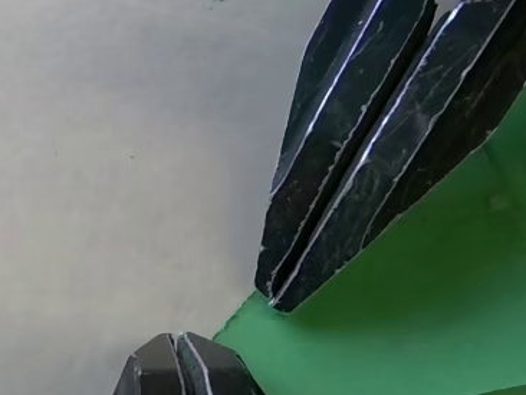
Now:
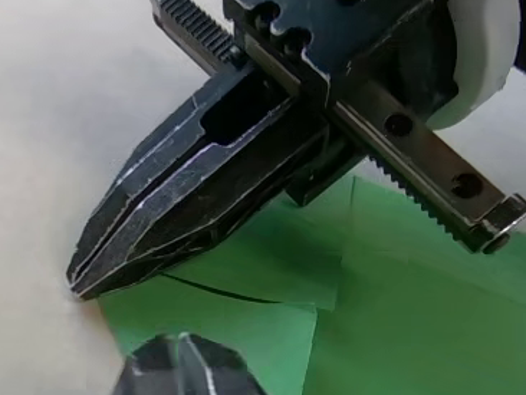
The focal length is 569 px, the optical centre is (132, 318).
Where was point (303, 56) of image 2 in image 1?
out of view
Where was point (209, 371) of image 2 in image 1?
on the gripper
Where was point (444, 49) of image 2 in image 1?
out of view
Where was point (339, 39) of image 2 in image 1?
out of view
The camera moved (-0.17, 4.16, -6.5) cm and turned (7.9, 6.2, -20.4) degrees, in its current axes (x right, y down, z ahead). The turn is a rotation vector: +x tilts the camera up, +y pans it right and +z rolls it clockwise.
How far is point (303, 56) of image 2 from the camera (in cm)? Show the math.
In image 1: out of view, so can't triangulate
Depth ~ 12.2 cm
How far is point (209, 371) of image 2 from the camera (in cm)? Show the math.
In image 1: it moves with the camera, so can't triangulate
Depth ~ 7.4 cm
